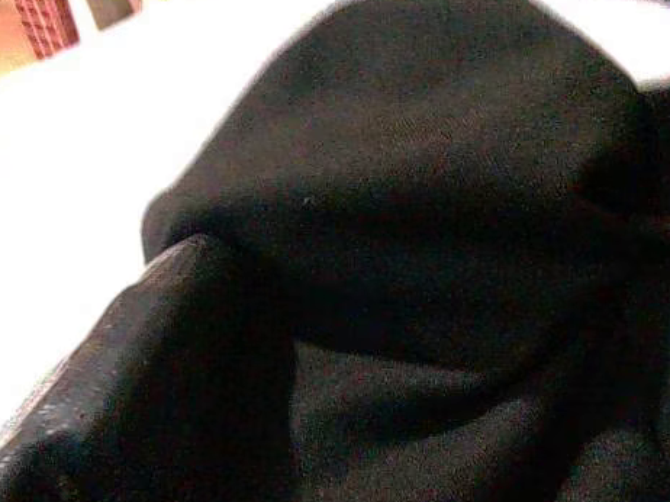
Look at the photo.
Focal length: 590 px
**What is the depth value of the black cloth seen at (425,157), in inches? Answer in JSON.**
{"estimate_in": 3.3}

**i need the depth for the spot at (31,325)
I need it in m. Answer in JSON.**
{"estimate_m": 0.246}

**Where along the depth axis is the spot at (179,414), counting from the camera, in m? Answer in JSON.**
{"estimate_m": 0.072}

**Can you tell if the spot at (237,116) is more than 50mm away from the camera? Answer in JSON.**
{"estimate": true}

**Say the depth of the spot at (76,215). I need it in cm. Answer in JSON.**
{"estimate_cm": 29.5}

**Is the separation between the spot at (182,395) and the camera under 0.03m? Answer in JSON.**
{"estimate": false}

